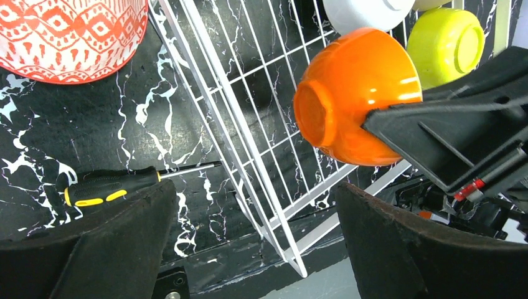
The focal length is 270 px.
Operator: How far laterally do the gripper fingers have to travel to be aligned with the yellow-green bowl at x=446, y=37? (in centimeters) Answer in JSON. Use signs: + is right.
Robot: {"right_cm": 23}
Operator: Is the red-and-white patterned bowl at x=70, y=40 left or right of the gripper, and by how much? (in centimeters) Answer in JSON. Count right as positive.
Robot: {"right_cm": -15}
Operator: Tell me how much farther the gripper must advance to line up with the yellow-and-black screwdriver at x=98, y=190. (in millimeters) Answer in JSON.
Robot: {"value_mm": 50}
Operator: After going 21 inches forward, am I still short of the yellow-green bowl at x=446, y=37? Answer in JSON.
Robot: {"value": false}
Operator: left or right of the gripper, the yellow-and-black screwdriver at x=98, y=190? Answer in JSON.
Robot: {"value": "left"}
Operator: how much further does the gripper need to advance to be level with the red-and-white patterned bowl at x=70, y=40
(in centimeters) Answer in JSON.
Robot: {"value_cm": 13}
